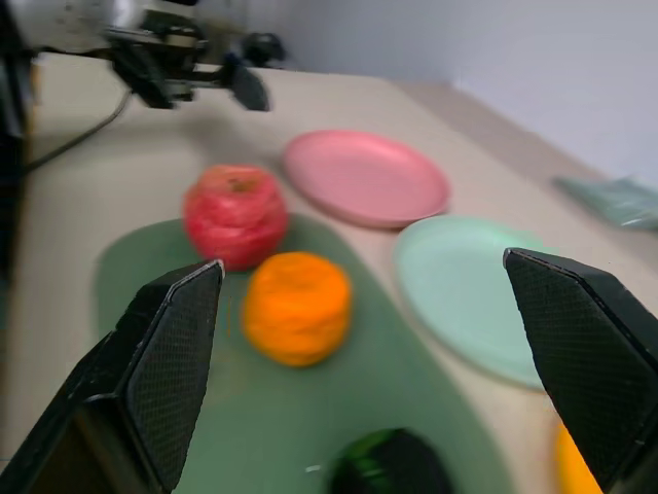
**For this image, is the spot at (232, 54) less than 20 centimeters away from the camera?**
no

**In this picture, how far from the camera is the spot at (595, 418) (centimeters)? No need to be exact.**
Its depth is about 7 centimeters.

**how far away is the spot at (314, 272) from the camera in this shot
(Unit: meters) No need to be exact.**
The spot at (314, 272) sits about 0.26 meters away.

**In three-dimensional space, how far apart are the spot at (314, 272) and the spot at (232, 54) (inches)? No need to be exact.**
Best guess: 8 inches.

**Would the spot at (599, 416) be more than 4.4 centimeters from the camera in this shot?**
yes

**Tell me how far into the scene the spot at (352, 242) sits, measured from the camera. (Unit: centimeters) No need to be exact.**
39 centimeters, roughly.

